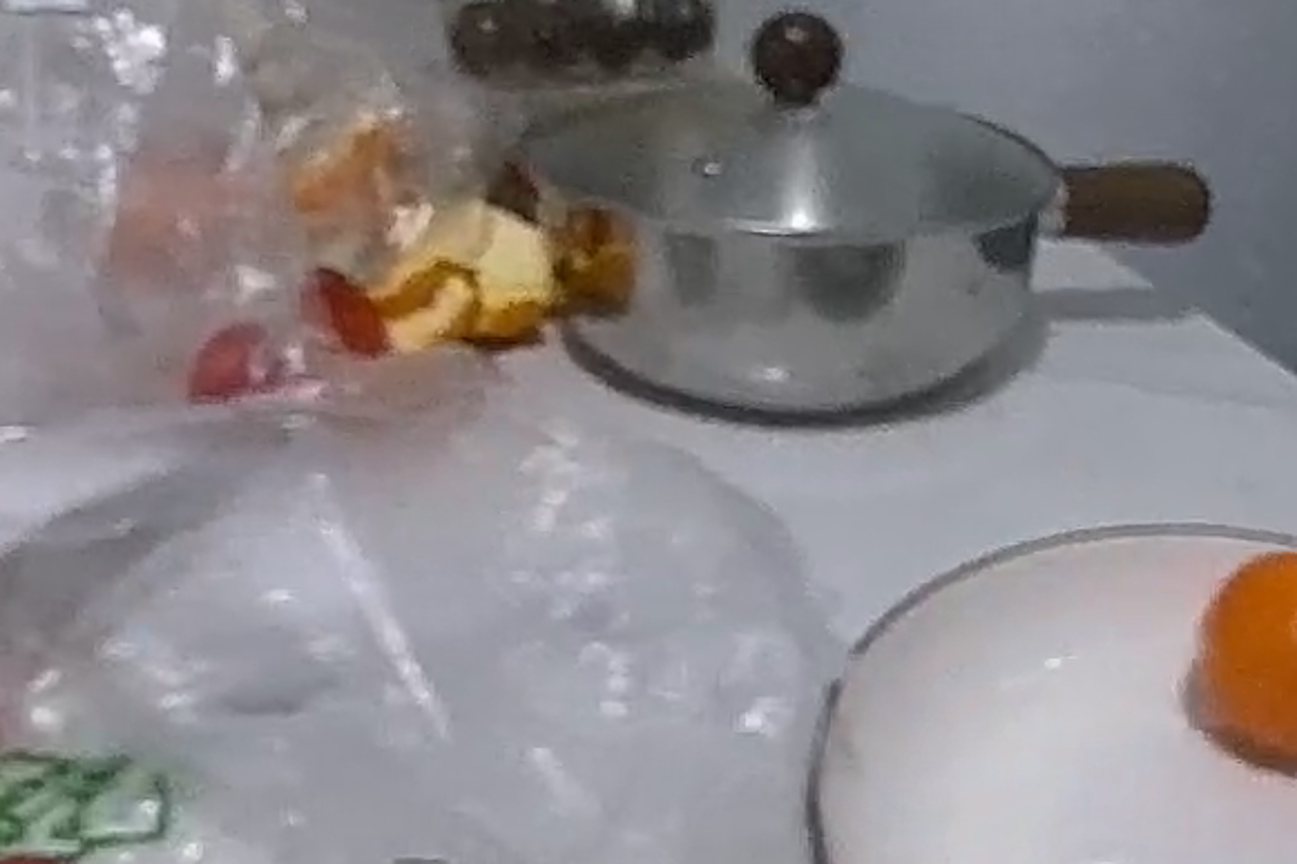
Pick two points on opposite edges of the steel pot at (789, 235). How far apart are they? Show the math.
Physical span ≈ 12.1 cm
Opposite edges: (774, 19), (943, 386)
Span in pixels = √((943 − 774)² + (386 − 19)²) = 404 px
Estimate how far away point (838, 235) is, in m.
0.357
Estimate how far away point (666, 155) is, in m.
0.403
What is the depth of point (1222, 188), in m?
0.802
